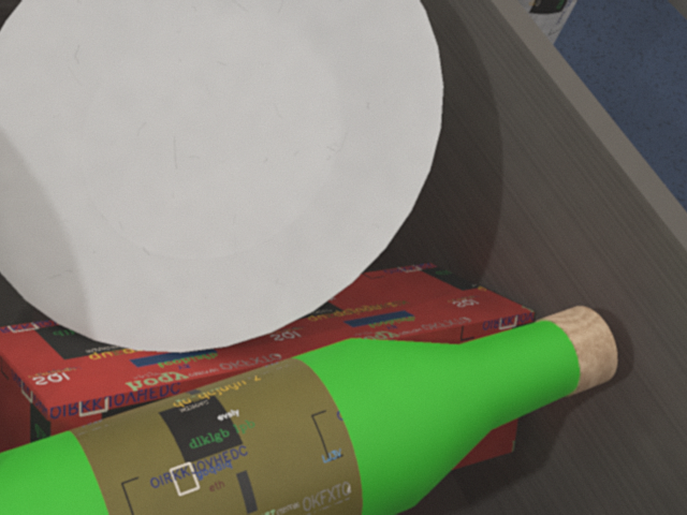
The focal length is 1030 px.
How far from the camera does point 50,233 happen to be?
40.4 cm

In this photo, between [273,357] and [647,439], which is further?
[647,439]

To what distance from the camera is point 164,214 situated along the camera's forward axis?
40.8 cm

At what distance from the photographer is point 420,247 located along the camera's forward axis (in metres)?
0.517

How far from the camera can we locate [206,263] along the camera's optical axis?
397 millimetres

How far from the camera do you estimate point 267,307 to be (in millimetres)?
371

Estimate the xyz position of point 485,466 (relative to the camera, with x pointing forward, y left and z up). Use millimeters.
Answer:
(510, -70, -103)

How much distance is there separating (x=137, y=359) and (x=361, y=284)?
12.8cm

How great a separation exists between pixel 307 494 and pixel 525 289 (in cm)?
17.9

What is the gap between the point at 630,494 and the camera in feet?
1.381

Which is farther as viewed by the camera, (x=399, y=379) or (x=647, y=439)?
(x=647, y=439)

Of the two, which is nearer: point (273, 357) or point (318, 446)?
point (318, 446)

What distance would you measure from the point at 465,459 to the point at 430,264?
0.098 metres

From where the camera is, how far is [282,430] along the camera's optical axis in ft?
1.010

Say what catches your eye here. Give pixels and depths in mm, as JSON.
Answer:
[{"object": "plate", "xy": [198, 158], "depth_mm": 413}, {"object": "bottle", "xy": [297, 431], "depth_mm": 309}]

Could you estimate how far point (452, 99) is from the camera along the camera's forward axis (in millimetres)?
466

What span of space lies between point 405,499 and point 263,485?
0.173 feet

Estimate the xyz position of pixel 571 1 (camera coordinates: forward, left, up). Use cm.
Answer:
(62.0, -13.6, 15.3)
